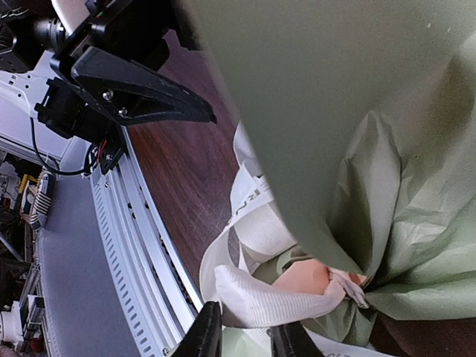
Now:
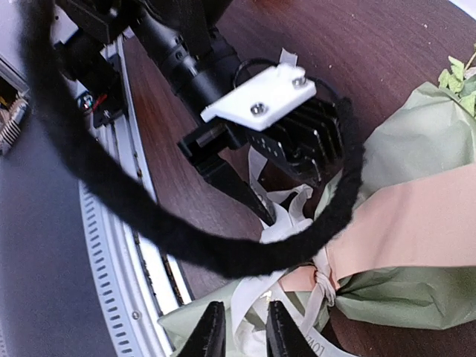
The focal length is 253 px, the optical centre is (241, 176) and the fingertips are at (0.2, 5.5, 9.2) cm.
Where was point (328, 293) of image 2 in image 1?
[350, 291]
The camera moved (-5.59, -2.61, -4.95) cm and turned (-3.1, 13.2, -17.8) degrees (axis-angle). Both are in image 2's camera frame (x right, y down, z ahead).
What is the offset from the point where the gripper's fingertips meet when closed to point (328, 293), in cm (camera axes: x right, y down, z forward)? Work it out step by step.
Same point in image 1: (350, 291)
Lens distortion: noticeable, but triangulation still works here
Corrected for the turn = (350, 291) rotated by (3.1, -13.2, 17.8) degrees = (251, 287)
Shift in x = 251 - 328 = -77 px
Pixels from centre = 251 - 241 = 10 px
Depth = (focal length * move right - pixels from centre * move ahead) / shift = (253 * (-5.59) - 10 * (-4.95)) / (-77) = (-1414.27 - (-49.5)) / (-77) = -1364.77 / (-77) = 17.7 cm
Right of the camera: about 6.9 cm
Down from the camera: about 9.2 cm
From the fingertips = (right, down, depth) - fingertips = (6.9, 9.2, 17.7) - (0.2, 5.5, 9.2) = (6.7, 3.7, 8.5) cm
Is that point where the fingertips would close? no
